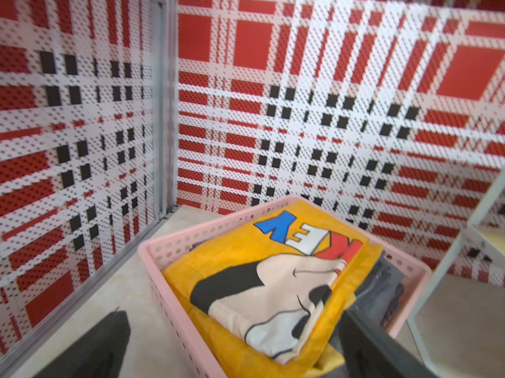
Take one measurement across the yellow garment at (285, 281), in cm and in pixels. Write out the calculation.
Physical span ≈ 20.3 cm
Opposite edges: (247, 223), (339, 365)
Apparent span = √((339 − 247)² + (365 − 223)²) = 169 px
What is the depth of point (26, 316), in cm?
30.3
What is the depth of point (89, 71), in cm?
31.8
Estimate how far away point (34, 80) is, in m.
0.253
